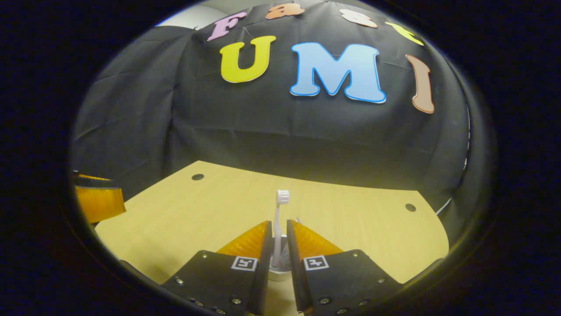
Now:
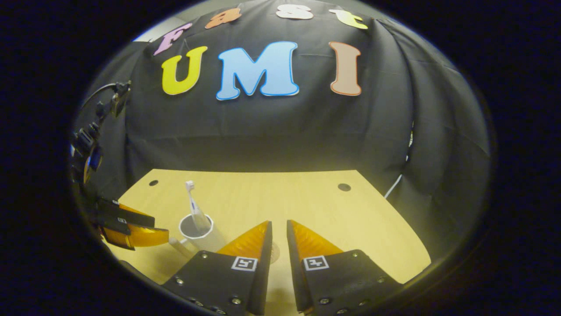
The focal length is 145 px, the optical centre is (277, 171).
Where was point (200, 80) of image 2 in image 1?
[268, 72]
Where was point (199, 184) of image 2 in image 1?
[256, 186]
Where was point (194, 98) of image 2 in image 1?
[258, 90]
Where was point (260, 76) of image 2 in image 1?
[344, 76]
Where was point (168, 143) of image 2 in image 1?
[221, 135]
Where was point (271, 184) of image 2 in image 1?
[346, 199]
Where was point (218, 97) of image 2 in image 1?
[292, 92]
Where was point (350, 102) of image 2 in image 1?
[425, 120]
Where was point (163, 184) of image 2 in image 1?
[210, 180]
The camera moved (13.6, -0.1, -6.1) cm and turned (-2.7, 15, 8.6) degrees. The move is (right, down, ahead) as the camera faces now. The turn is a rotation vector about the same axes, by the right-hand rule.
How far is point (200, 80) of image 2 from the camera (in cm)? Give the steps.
In image 1: (268, 72)
Lens distortion: too large to triangulate
Depth by eye ≈ 47.0 cm
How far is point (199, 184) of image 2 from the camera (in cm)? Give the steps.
In image 1: (256, 186)
Lens distortion: too large to triangulate
Depth by eye ≈ 53.8 cm
